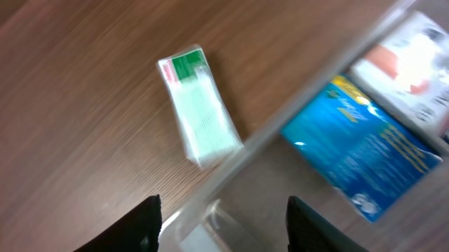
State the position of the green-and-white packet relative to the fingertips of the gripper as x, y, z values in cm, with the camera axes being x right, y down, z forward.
[-2.9, -5.7, 14.8]

